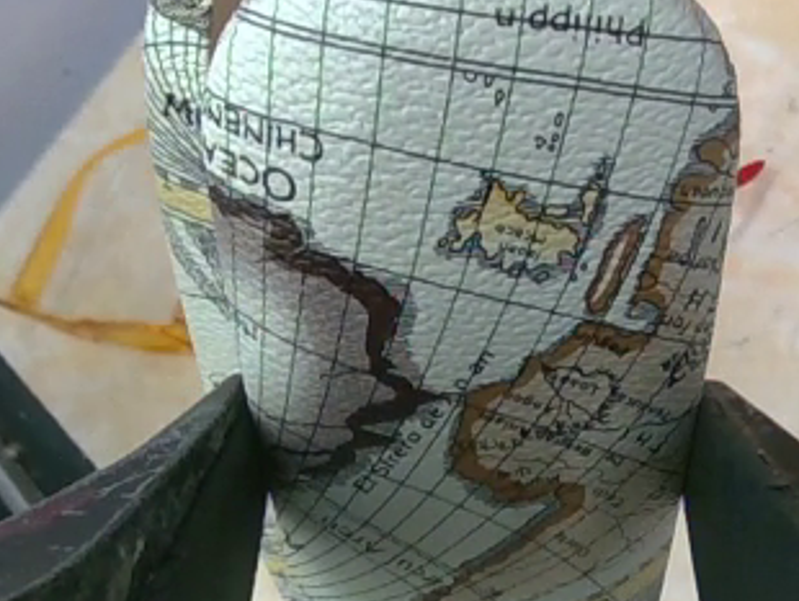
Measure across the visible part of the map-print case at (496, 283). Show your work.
Actual size ~ 6.9 cm
Opposite edges: (169, 228), (710, 320)
Size in the image = sqrt((710 - 169)**2 + (320 - 228)**2) = 549 px
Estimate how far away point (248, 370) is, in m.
0.124
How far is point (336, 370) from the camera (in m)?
0.118
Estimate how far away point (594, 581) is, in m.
0.142
